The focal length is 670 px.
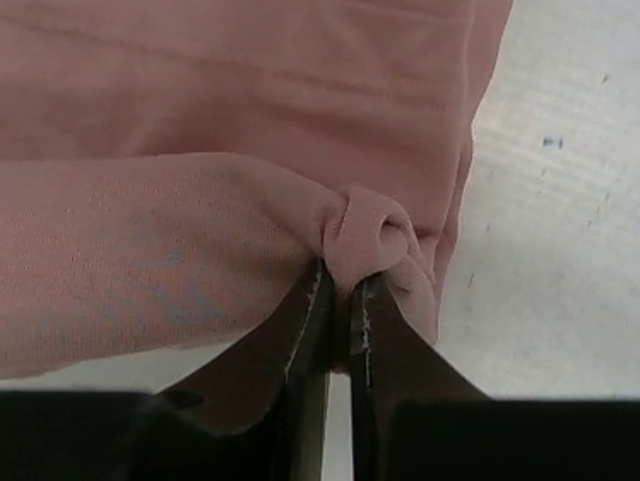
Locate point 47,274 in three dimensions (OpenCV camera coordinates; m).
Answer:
(-0.068, 0.008, 0.175)

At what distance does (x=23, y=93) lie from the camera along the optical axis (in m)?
0.226

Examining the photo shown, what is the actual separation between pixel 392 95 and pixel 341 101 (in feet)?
0.054

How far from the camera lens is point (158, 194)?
0.172 m

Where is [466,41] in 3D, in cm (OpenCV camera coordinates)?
(4.6, -6.3, 20.5)

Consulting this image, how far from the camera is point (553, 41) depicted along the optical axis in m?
0.216

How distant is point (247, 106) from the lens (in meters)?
0.217

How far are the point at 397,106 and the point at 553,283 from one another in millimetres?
82

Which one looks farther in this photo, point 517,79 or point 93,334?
point 517,79

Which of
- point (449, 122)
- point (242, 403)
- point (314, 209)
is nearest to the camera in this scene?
point (242, 403)

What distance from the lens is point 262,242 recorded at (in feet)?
0.536

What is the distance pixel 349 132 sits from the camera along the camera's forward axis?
0.211m

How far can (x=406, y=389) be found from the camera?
0.270 feet

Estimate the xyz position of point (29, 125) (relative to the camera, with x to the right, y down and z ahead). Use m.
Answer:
(-0.095, -0.038, 0.227)

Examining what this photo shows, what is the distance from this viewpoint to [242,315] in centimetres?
16.9

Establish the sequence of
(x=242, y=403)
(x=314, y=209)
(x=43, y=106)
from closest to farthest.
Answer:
(x=242, y=403), (x=314, y=209), (x=43, y=106)

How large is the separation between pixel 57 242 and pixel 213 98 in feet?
0.230

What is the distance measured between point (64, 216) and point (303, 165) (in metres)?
0.072

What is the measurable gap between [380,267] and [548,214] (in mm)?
107

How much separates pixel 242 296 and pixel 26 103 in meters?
0.114

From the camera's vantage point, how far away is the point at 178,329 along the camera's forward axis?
171 millimetres

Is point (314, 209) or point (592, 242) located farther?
point (592, 242)

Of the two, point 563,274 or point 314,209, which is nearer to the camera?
point 314,209
